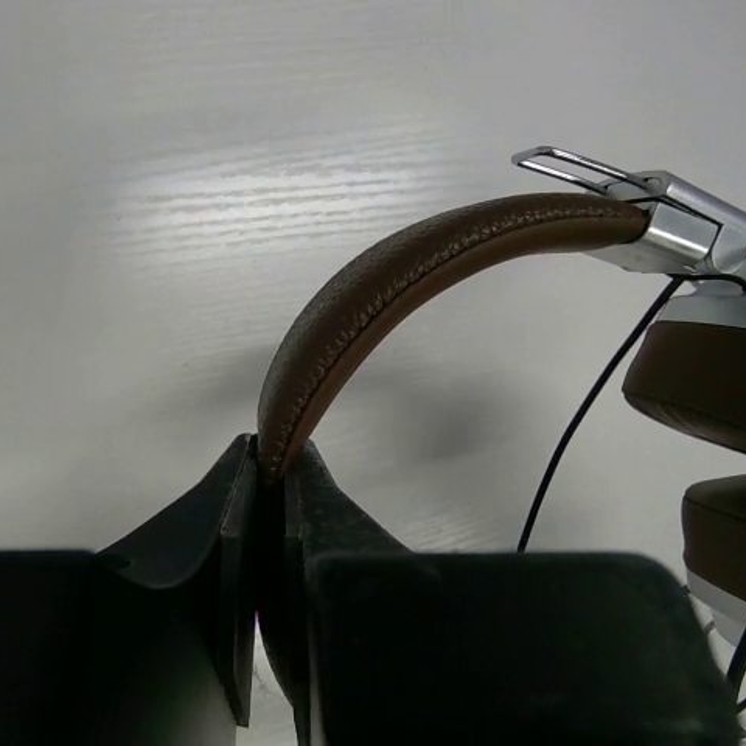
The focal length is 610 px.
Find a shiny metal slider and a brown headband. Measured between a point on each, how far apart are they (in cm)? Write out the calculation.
Shiny metal slider: at (700, 233), depth ≈ 12.7 cm
Brown headband: at (443, 249), depth ≈ 11.3 cm
Gap in the image plane ≈ 5.8 cm
Depth gap = 12.7 - 11.3 = 1.4 cm
Distance = √(gap in the image plane² + depth gap²) = √(5.8² + 1.4²) = 6.0 cm
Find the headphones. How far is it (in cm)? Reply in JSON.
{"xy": [709, 369], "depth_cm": 14.5}
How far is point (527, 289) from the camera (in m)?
0.273
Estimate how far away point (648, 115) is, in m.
0.289
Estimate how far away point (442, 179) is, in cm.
25.9
